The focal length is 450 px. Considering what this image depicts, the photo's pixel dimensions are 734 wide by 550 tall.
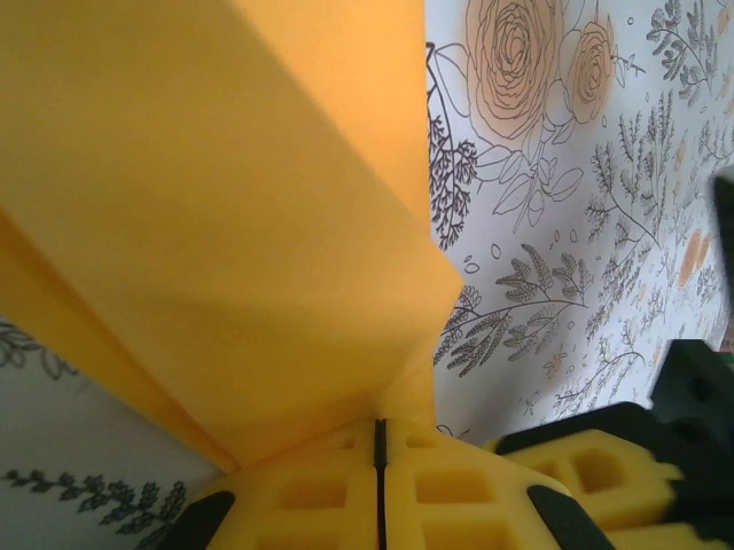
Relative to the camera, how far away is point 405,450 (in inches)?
2.93

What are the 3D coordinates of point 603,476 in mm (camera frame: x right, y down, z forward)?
(54, 46, 102)

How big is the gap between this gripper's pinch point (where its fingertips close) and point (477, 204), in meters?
0.056

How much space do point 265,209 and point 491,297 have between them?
2.89 inches

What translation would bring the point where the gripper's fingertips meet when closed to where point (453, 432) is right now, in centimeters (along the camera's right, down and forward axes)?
(2.1, 0.8, 2.7)

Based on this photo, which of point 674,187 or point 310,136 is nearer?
point 310,136

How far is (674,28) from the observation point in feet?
0.534

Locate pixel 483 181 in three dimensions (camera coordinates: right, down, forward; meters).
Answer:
(0.026, -0.021, 0.101)

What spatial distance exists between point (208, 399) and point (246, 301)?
0.015m

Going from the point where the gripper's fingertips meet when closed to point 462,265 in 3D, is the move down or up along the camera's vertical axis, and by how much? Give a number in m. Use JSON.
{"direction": "up", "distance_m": 0.037}

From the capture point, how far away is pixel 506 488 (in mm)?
62

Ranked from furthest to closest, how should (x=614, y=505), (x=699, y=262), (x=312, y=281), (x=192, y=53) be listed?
1. (x=699, y=262)
2. (x=614, y=505)
3. (x=312, y=281)
4. (x=192, y=53)

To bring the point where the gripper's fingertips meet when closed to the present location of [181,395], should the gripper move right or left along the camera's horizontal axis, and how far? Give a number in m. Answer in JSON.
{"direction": "left", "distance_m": 0.028}

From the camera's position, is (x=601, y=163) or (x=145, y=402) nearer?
(x=145, y=402)

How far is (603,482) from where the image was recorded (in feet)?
0.336

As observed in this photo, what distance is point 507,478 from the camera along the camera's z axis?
65mm

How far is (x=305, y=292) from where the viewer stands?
7.1cm

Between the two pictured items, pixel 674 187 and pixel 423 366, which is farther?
pixel 674 187

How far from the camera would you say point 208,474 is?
69 mm

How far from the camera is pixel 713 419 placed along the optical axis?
0.106 meters

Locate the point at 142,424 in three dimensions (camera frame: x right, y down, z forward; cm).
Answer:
(-3.1, 2.0, 6.0)

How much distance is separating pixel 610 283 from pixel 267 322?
0.164 meters

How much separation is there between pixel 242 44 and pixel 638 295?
225mm

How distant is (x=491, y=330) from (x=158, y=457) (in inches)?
3.42

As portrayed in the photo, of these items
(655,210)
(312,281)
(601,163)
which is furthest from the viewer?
(655,210)

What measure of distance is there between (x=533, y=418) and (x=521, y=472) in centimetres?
10.4

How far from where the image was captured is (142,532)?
0.208 feet
